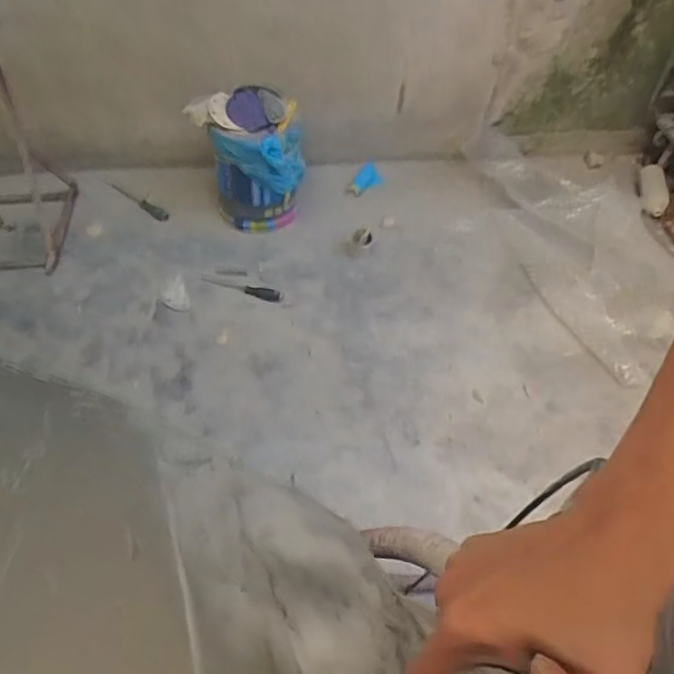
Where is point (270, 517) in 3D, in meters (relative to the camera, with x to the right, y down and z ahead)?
(-0.052, 0.142, 0.479)

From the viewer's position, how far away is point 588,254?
1857 mm

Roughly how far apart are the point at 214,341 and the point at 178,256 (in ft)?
1.283

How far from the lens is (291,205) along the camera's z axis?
1943 millimetres

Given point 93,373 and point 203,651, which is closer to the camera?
point 203,651

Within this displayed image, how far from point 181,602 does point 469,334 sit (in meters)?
1.397

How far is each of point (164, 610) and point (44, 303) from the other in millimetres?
1401

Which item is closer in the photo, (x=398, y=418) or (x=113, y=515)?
(x=113, y=515)

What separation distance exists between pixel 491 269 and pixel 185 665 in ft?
5.302

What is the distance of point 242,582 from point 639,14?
202.8cm

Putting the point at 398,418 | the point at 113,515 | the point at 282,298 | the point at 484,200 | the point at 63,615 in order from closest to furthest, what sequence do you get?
the point at 63,615 → the point at 113,515 → the point at 398,418 → the point at 282,298 → the point at 484,200

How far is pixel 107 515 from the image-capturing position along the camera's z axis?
43.2 cm

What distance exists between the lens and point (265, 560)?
447 mm

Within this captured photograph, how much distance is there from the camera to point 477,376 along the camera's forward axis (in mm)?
1608

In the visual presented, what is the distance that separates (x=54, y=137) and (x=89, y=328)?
0.650m

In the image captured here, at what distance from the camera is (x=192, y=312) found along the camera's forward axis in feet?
5.637

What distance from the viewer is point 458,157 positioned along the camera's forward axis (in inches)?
81.03

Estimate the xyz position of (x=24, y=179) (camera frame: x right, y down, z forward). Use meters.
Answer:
(-0.922, -0.464, 1.801)

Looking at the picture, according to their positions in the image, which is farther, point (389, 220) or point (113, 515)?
point (389, 220)

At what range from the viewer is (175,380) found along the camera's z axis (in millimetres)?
1551

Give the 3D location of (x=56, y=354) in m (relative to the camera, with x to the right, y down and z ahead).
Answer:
(-0.748, 0.047, 1.626)

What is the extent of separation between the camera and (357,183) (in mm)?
2024

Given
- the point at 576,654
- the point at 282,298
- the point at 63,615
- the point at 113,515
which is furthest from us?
the point at 282,298
